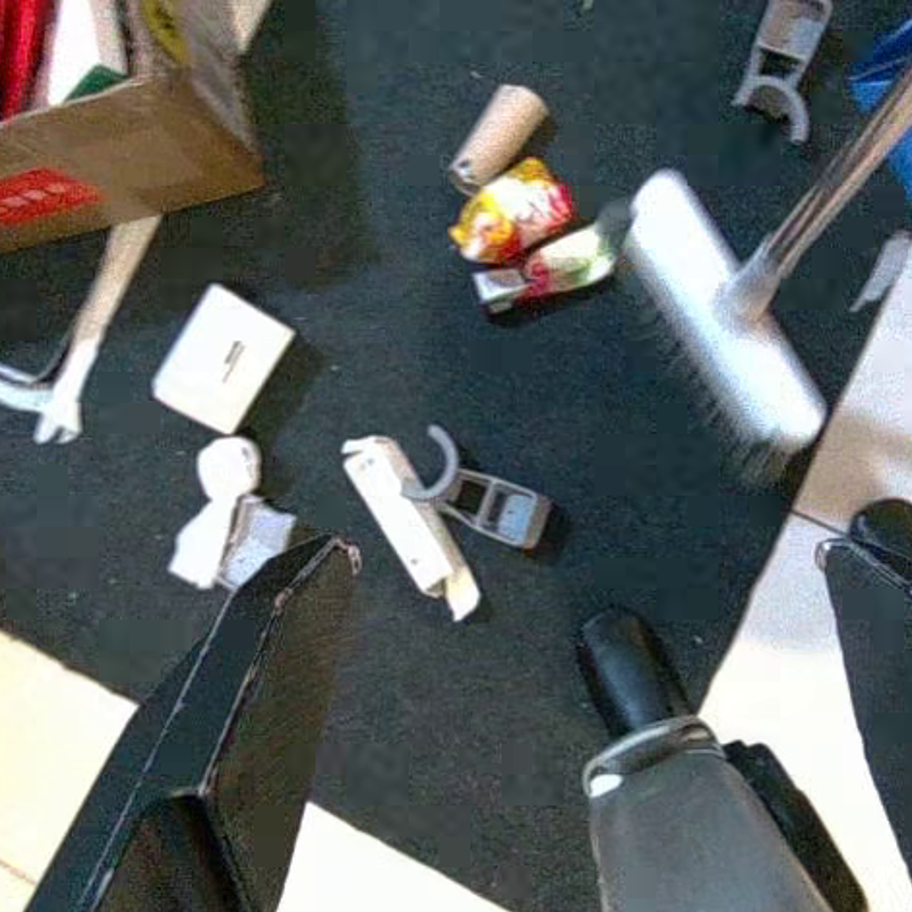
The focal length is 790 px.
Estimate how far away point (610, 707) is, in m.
0.63
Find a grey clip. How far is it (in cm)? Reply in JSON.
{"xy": [504, 512], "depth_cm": 64.3}
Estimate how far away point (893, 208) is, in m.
0.65
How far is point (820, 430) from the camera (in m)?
0.66
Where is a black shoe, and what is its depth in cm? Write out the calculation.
Position in the image: (630, 676)
Endpoints: (592, 690), (663, 654)
Size in the image = √((663 − 592)² + (690 − 654)²) = 80 px
Real size ≈ 6.6 cm
Depth = focal length × real size ÷ size in the image = 790 × 6.6 ÷ 80 = 65.2 cm
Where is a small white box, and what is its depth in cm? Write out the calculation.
Position in the image: (229, 347)
Endpoints: (188, 414), (252, 308)
Size in the image = √((252 − 188)² + (414 − 308)²) = 124 px
Real size ≈ 10.1 cm
Depth = focal length × real size ÷ size in the image = 790 × 10.1 ÷ 124 = 64.3 cm
